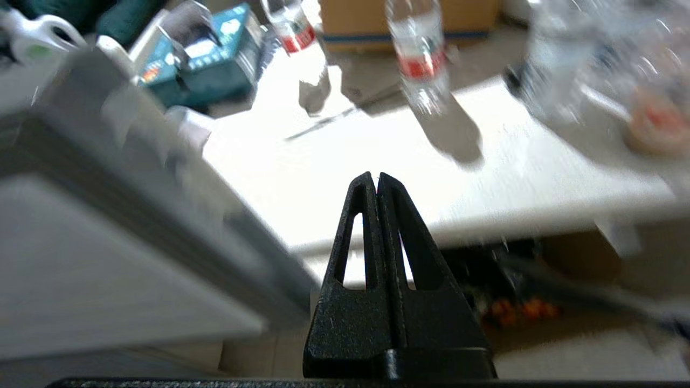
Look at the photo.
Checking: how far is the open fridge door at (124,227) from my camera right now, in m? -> 0.243 m
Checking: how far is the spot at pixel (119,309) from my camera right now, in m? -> 0.353 m
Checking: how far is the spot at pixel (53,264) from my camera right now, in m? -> 0.272 m
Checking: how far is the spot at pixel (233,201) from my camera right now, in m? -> 0.318 m
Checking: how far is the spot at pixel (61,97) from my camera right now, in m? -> 0.189 m
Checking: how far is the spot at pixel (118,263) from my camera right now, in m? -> 0.277 m
